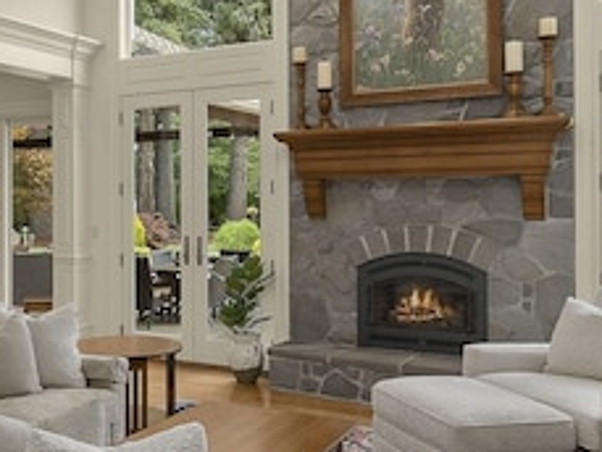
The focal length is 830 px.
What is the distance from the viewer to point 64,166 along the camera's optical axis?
22.8 feet

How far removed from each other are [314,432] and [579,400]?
1.17 metres

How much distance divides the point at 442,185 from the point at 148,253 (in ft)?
8.13

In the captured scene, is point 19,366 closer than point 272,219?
Yes

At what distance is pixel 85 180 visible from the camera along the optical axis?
23.1 ft

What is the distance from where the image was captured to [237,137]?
6.61 m

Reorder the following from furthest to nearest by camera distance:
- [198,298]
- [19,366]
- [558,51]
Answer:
[198,298]
[558,51]
[19,366]

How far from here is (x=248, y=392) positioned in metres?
6.02

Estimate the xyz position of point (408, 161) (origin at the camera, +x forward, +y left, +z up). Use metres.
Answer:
(5.88, -0.69, 0.44)

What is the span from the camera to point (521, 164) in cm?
562

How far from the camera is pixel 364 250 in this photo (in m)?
6.15

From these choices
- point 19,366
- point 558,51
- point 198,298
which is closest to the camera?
point 19,366

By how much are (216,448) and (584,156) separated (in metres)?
3.42

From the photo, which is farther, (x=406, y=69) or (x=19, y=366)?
(x=406, y=69)

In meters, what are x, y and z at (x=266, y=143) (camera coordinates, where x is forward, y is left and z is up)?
(6.48, 0.29, 0.64)

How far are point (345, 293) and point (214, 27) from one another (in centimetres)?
240

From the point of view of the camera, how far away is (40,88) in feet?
24.4

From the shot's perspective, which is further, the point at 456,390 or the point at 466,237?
the point at 466,237

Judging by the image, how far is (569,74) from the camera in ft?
18.6

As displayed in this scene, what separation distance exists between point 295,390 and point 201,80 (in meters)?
2.57

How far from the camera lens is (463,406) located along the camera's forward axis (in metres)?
3.67

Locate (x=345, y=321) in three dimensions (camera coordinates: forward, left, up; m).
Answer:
(6.20, -0.28, -0.69)

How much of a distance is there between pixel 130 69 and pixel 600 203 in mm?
3690
